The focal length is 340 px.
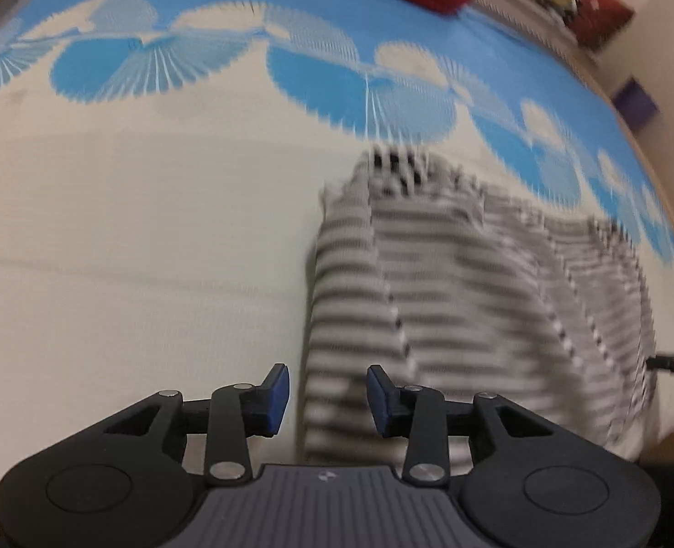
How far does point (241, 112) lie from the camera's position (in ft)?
0.93

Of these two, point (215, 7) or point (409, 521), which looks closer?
point (409, 521)

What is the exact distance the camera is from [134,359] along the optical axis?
0.17 meters

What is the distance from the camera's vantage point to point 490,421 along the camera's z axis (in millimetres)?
78

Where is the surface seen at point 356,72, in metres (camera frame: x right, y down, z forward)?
(0.025, -0.251, 0.375)

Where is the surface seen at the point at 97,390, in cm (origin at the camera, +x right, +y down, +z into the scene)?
(-14.1, 6.6, 15.8)

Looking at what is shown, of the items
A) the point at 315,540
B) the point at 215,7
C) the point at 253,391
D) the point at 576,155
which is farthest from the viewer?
the point at 576,155

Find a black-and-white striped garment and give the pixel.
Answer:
[454,287]

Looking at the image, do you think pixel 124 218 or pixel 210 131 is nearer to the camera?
pixel 124 218

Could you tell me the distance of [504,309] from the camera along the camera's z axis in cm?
19.5

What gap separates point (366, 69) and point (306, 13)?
0.16 meters

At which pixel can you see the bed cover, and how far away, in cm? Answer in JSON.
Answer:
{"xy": [134, 259], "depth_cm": 19.8}

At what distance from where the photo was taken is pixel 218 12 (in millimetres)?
364

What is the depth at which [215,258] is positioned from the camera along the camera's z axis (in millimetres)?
216

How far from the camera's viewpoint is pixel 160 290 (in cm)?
19.6

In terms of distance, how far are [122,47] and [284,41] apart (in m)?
0.21

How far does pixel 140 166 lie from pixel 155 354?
0.486 feet

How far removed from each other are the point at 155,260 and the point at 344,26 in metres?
0.46

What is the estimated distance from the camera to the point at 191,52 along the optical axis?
30.5cm
